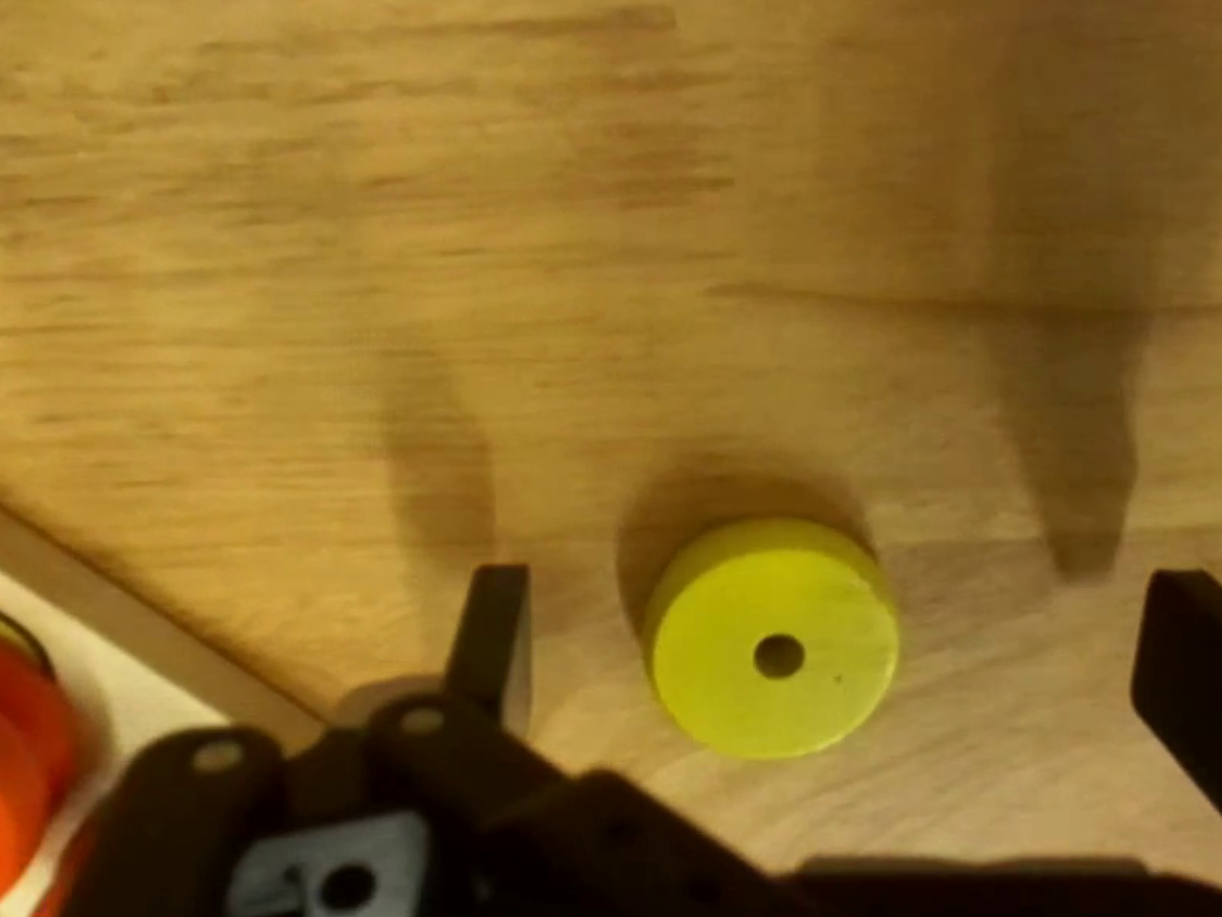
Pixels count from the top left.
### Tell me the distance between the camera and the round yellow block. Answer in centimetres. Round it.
16

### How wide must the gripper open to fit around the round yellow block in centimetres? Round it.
4

